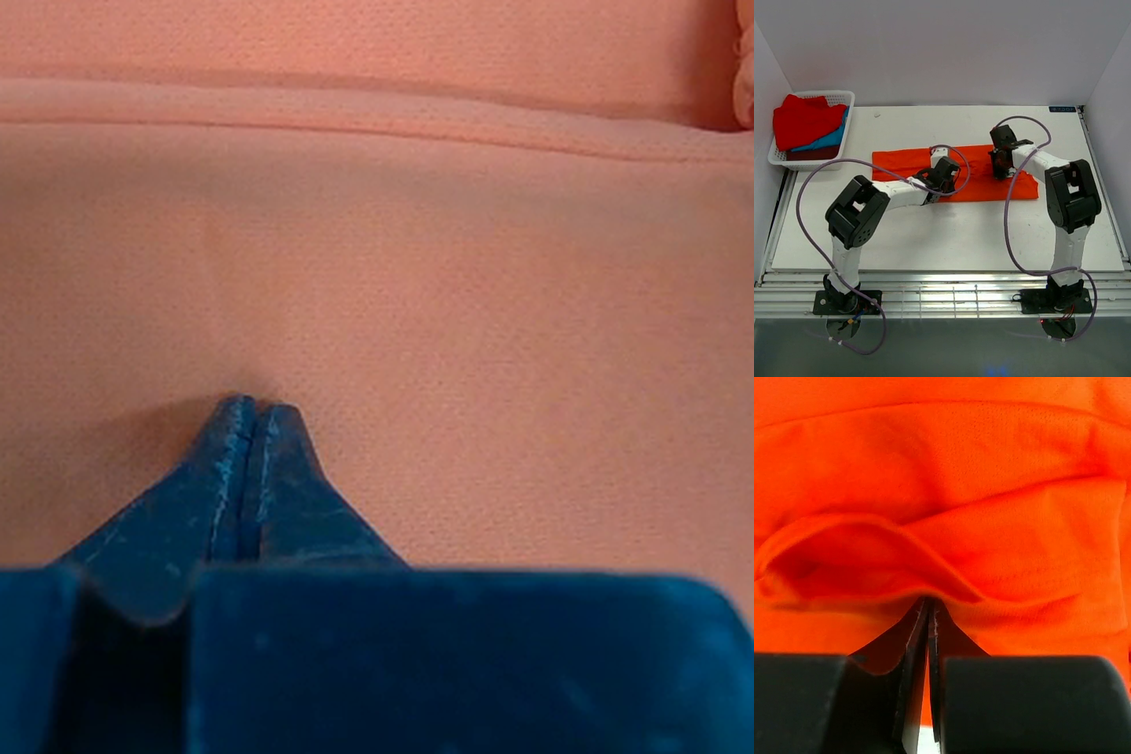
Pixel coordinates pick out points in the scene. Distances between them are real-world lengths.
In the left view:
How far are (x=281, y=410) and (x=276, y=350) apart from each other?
17 millimetres

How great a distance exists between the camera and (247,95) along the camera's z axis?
5.62 inches

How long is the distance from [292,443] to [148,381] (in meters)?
0.04

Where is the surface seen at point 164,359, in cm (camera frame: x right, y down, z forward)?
(-3.5, -0.3, 14.8)

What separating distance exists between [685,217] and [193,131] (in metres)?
0.09

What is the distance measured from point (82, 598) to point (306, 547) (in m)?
0.05

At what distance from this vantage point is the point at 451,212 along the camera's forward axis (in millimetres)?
159

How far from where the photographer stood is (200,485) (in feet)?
0.34

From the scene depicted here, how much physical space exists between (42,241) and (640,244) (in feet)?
0.35

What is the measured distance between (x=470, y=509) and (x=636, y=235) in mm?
59

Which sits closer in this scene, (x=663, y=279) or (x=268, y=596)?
(x=268, y=596)

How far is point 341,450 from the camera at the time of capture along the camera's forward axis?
0.518 feet

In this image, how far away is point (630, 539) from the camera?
17.9 cm

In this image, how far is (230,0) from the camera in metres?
0.14

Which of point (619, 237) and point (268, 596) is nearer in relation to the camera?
point (268, 596)

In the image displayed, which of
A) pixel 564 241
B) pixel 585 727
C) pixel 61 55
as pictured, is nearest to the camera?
pixel 585 727

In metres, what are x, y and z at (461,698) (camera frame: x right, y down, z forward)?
(0.003, 0.011, 0.033)

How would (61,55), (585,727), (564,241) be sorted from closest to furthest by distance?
(585,727) < (61,55) < (564,241)

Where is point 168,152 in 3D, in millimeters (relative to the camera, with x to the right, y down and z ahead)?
(-33, -36, 139)

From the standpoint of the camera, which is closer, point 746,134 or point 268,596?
point 268,596

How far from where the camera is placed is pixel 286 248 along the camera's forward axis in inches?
5.94

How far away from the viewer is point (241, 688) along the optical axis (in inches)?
1.29

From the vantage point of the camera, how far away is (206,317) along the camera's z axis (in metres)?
0.15
